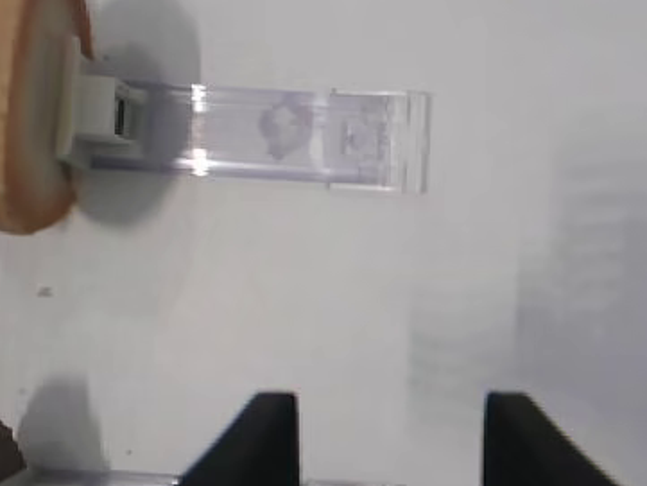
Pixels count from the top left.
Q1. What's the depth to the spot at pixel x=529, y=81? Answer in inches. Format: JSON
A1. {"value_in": 12.8}

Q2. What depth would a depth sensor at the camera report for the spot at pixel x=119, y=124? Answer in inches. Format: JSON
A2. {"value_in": 12.2}

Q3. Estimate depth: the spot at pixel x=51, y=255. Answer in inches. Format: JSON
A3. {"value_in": 13.4}

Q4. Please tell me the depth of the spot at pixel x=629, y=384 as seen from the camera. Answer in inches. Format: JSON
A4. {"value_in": 12.4}

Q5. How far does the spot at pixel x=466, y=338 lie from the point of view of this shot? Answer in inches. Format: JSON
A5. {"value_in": 12.7}

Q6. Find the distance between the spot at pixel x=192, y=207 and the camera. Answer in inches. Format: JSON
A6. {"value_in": 13.2}

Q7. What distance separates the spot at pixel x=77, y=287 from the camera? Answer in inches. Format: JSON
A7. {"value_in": 13.4}

